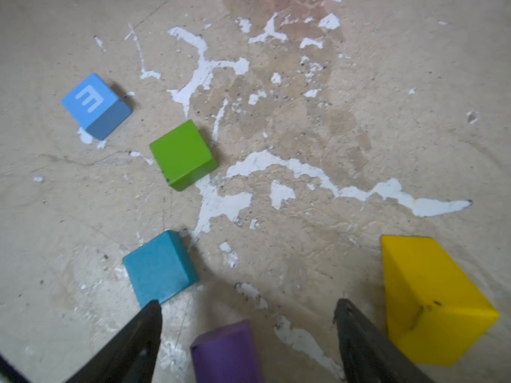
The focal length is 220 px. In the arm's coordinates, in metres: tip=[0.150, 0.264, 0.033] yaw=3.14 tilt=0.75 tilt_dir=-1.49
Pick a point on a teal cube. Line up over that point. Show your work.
Teal cube: pixel (160, 268)
Where the gripper would land: (248, 300)
Gap right in the picture ≈ -0.045 m
Gap up in the picture ≈ 0.017 m
Picture right, in the arm's axes = (cos(yaw), sin(yaw)) = (cos(3.14), sin(3.14)) = (-1.000, 0.002)
Picture up, in the arm's axes = (-sin(yaw), cos(yaw)) = (-0.002, -1.000)
Move = gap right × picture right + gap up × picture up = -0.045 × (-1.000, 0.002) + 0.017 × (-0.002, -1.000) = (0.045, -0.017) m
Target = tip + move = (0.150, 0.264) + (0.045, -0.017) = (0.195, 0.247) m
Distance to move = √(0.045² + (-0.017)²) = 0.048 m
Lined up before the move (within 0.02 m)? 0.048 ≥ 0.02, so no
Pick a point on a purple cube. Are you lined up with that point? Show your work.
Purple cube: pixel (224, 351)
Where the gripper would land: (248, 300)
Gap right in the picture ≈ -0.010 m
Gap up in the picture ≈ -0.018 m
Picture right, in the arm's axes = (cos(yaw), sin(yaw)) = (cos(3.14), sin(3.14)) = (-1.000, 0.002)
Picture up, in the arm's axes = (-sin(yaw), cos(yaw)) = (-0.002, -1.000)
Move = gap right × picture right + gap up × picture up = -0.010 × (-1.000, 0.002) + (-0.018) × (-0.002, -1.000) = (0.010, 0.018) m
Target = tip + move = (0.150, 0.264) + (0.010, 0.018) = (0.160, 0.282) m
Distance to move = √(0.010² + 0.018²) = 0.021 m
Lined up (within 0.02 m)? 0.021 ≥ 0.02, so no
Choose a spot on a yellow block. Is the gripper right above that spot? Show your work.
Yellow block: pixel (432, 302)
Where the gripper would land: (248, 300)
Gap right in the picture ≈ 0.079 m
Gap up in the picture ≈ 0.005 m
Picture right, in the arm's axes = (cos(yaw), sin(yaw)) = (cos(3.14), sin(3.14)) = (-1.000, 0.002)
Picture up, in the arm's axes = (-sin(yaw), cos(yaw)) = (-0.002, -1.000)
Move = gap right × picture right + gap up × picture up = 0.079 × (-1.000, 0.002) + 0.005 × (-0.002, -1.000) = (-0.079, -0.005) m
Target = tip + move = (0.150, 0.264) + (-0.079, -0.005) = (0.071, 0.259) m
Distance to move = √((-0.079)² + (-0.005)²) = 0.079 m
Lined up (within 0.02 m)? 0.079 ≥ 0.02, so no
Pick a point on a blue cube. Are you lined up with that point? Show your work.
Blue cube: pixel (95, 106)
Where the gripper would land: (248, 300)
Gap right in the picture ≈ -0.096 m
Gap up in the picture ≈ 0.110 m
Picture right, in the arm's axes = (cos(yaw), sin(yaw)) = (cos(3.14), sin(3.14)) = (-1.000, 0.002)
Picture up, in the arm's axes = (-sin(yaw), cos(yaw)) = (-0.002, -1.000)
Move = gap right × picture right + gap up × picture up = -0.096 × (-1.000, 0.002) + 0.110 × (-0.002, -1.000) = (0.096, -0.110) m
Target = tip + move = (0.150, 0.264) + (0.096, -0.110) = (0.246, 0.154) m
Distance to move = √(0.096² + (-0.110)²) = 0.146 m
Lined up (within 0.02 m)? 0.146 ≥ 0.02, so no
